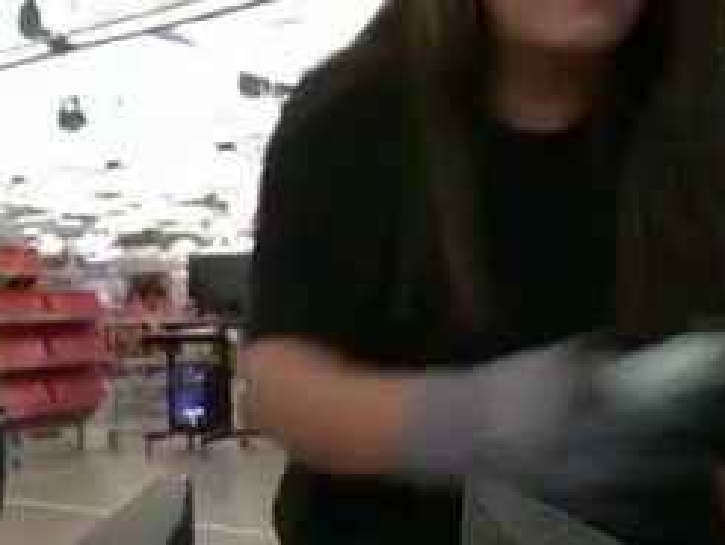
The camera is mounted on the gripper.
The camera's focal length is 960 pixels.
Q: Distance of the person at 477,318 from the lens?
A: 2.5 feet.
Q: How much depth separates point 469,16 from point 125,143?
A: 15.4 feet.
Q: Guess how far point 57,188 is from the lens.
A: 17.9 feet.
Q: Find out if point 10,247 is farther than 13 feet from the camera
A: Yes.
Q: Quick sanity check: point 158,265 more than 10 feet out from the camera?
A: Yes.
Q: How far apart, point to point, are point 57,188 and the person at 477,318?
A: 16.7 feet.
Q: Is the gap between the camera and point 261,45 smaller than 9.4 feet?
A: No.
Q: Distance of point 7,345 from camera < 10 feet?
A: No.
